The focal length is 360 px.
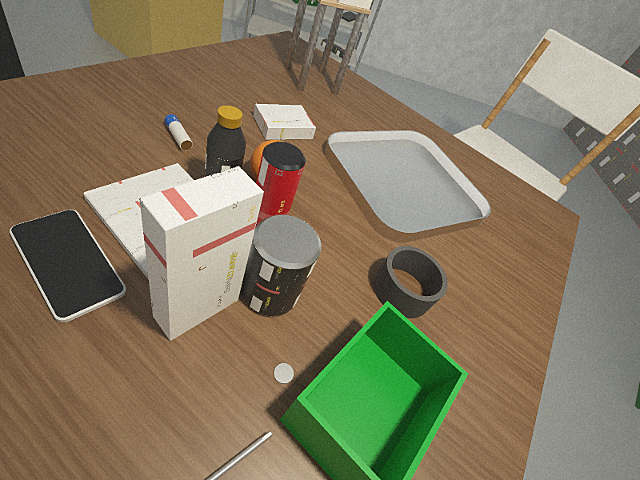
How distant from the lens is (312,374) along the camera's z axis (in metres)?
0.404

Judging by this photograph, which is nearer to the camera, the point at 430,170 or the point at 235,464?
the point at 235,464

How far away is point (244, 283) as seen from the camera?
41.9 cm

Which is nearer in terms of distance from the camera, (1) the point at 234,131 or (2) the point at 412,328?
(2) the point at 412,328

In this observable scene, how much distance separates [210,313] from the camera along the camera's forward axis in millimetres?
404

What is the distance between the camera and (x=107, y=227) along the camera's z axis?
1.462ft

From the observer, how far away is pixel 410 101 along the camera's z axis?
258.3cm

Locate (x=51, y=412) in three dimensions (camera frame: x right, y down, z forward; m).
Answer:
(-0.237, 0.152, 0.314)

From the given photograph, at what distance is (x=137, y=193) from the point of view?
47.9 cm

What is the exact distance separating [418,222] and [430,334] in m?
0.215

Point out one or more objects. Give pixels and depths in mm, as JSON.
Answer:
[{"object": "bin", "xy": [377, 402], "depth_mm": 403}, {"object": "tray", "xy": [405, 184], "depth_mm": 694}, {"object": "box", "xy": [198, 246], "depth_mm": 291}]

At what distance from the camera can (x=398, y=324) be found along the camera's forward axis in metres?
0.406

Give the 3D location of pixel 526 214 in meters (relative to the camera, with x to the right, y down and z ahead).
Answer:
(0.442, -0.054, 0.760)

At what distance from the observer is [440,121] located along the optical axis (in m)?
2.518

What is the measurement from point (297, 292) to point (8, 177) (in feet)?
1.304

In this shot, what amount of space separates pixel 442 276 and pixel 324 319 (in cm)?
17.9

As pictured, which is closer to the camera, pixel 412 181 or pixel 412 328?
pixel 412 328

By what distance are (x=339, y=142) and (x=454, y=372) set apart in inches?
19.38
